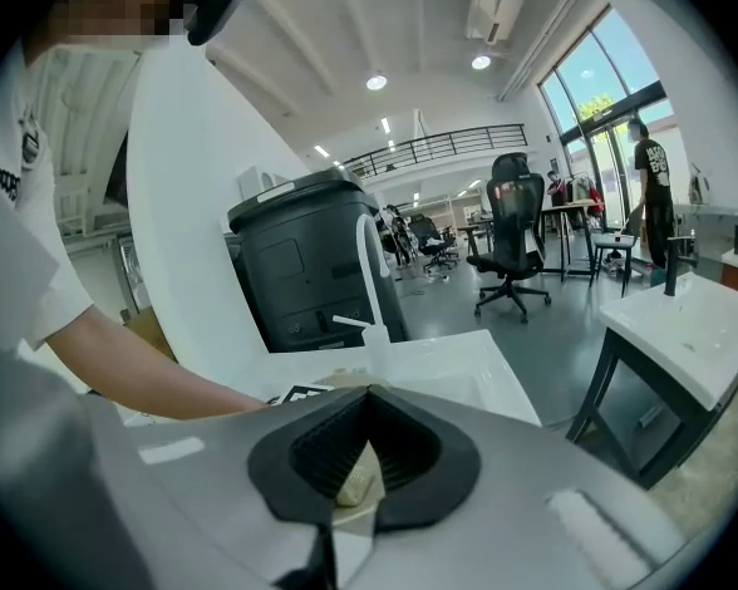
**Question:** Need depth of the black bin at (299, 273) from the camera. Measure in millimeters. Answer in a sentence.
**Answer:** The distance from the camera to the black bin at (299, 273) is 608 mm.

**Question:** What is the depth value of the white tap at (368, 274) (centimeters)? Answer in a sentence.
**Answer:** The white tap at (368, 274) is at a depth of 35.2 cm.

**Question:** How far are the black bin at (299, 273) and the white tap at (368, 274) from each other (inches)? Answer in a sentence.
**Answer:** The actual distance between the black bin at (299, 273) and the white tap at (368, 274) is close to 13.6 in.

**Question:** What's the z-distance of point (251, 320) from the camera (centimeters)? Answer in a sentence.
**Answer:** The distance from the camera to point (251, 320) is 60.6 cm.

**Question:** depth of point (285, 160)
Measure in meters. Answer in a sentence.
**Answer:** The distance from the camera to point (285, 160) is 2.345 m.

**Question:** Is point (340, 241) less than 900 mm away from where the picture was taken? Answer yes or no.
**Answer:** yes

